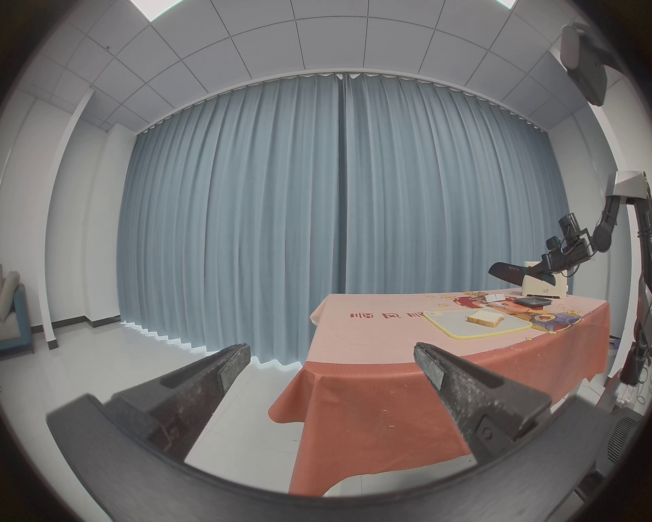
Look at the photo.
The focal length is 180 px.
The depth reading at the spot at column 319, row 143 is 1.31 m.
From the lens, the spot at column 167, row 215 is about 1.42 m away.
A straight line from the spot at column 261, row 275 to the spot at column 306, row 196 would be 0.70 m long.
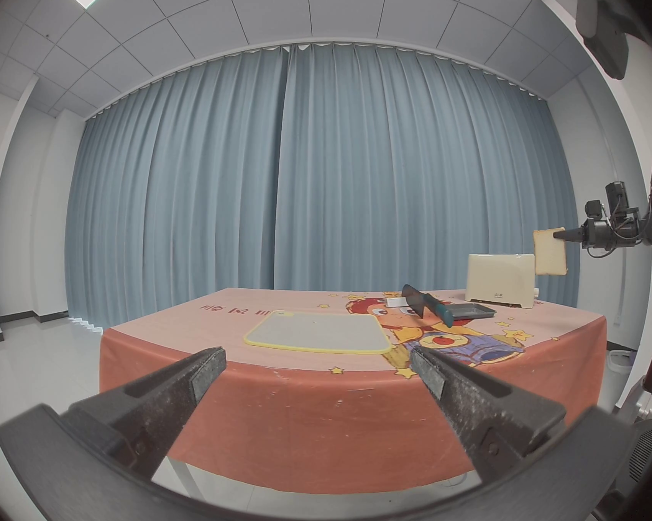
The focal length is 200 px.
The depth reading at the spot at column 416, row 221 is 1.32 m.
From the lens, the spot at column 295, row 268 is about 1.32 m away.
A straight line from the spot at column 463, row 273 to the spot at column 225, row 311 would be 1.53 m long.
